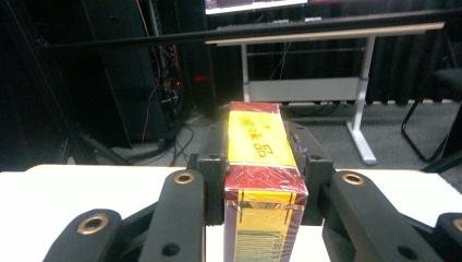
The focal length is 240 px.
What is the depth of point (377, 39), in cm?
185.9
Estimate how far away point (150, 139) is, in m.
1.751
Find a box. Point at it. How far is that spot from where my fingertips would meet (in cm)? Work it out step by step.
Where the fingertips would meet: at (249, 144), depth ≈ 11.2 cm
Box: at (265, 188), depth ≈ 6.5 cm
Ahead = object depth − fingertip depth = 6.5 − 11.2 = -4.7 cm
Right of the fingertips ≈ 0.1 cm
Down from the fingertips ≈ 0.9 cm
Total distance = √(ahead² + right² + down²) = √((-4.7)² + 0.1² + 0.9²) = 4.8 cm
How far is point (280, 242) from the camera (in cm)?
7.2
